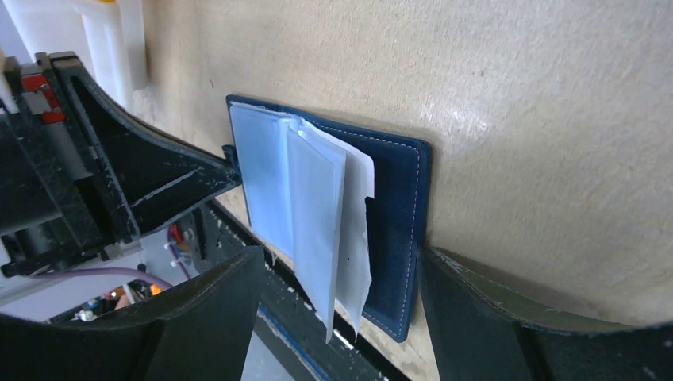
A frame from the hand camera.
Query: How much greater is the camera distance to the spot at (249, 197) than to the spot at (533, 21) (cm)?
Result: 15.1 cm.
Query: camera to the spot at (538, 167) distance pls
(Unit: cm)
Result: 10.7 cm.
Query: I need to know if the spot at (274, 311) is closer than 20 cm to the camera. Answer yes or no.
Result: No.
Query: Camera-to-spot at (58, 42) range (cm)?
Result: 33.3 cm.
Query: depth from camera for the spot at (274, 78)
(Unit: cm)
Result: 19.1 cm.
Query: What distance is the spot at (54, 139) from the camera at (cm)?
Result: 15.6 cm.
Query: Checking: how far is the spot at (274, 78) from the spot at (538, 167) (cm)?
Result: 14.2 cm.
